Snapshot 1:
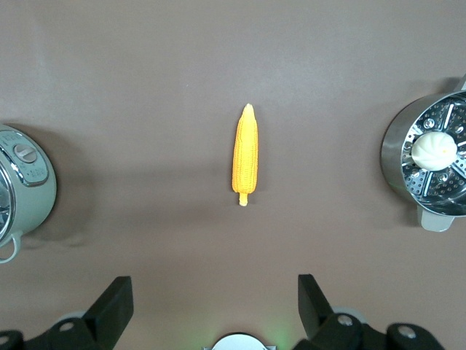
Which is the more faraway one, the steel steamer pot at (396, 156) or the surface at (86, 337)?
the steel steamer pot at (396, 156)
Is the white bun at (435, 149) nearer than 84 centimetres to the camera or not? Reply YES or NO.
YES
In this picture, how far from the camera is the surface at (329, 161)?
about 59 centimetres
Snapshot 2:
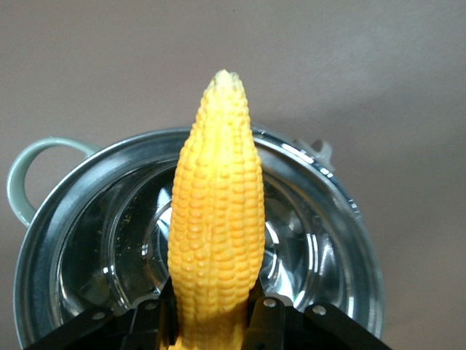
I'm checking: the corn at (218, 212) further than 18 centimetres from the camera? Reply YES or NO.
NO
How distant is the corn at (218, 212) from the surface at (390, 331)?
about 30 centimetres
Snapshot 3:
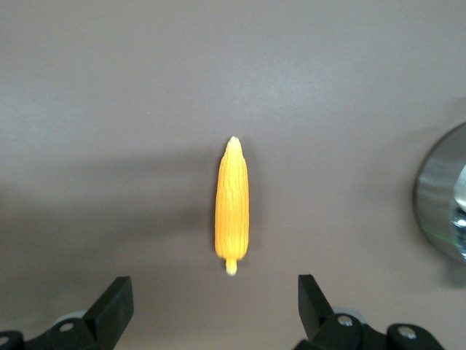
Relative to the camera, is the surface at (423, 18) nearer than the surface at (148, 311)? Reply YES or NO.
YES
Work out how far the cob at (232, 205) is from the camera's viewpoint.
about 39 centimetres
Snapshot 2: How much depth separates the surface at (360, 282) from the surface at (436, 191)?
about 11 centimetres
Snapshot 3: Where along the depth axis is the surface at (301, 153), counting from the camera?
about 42 centimetres
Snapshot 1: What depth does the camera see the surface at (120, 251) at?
about 65 centimetres
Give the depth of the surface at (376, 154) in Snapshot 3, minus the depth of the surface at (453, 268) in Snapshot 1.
-22 centimetres
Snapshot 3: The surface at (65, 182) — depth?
about 43 centimetres
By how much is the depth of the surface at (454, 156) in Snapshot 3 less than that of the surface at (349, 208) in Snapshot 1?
24 centimetres
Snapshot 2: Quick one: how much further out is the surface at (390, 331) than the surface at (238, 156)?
about 19 centimetres
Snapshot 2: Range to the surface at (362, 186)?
about 29 centimetres
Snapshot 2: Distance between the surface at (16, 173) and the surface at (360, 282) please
about 24 centimetres
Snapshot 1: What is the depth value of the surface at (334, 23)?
about 53 centimetres
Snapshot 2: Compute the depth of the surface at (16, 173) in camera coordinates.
about 20 centimetres
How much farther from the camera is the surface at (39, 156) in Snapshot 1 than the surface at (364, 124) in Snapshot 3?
14 centimetres
